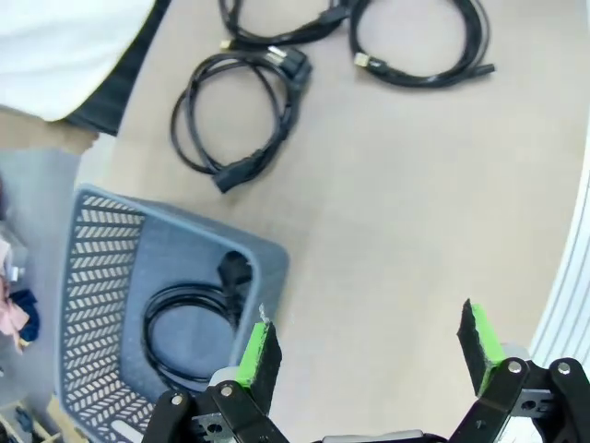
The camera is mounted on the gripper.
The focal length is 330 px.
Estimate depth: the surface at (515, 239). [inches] 11.9 inches
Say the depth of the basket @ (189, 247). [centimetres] 39.1 centimetres
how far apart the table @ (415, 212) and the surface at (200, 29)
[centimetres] 36.7 centimetres
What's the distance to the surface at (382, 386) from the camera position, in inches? 13.3 inches
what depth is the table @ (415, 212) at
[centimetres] 33.1 centimetres
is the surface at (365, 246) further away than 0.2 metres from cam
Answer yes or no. yes
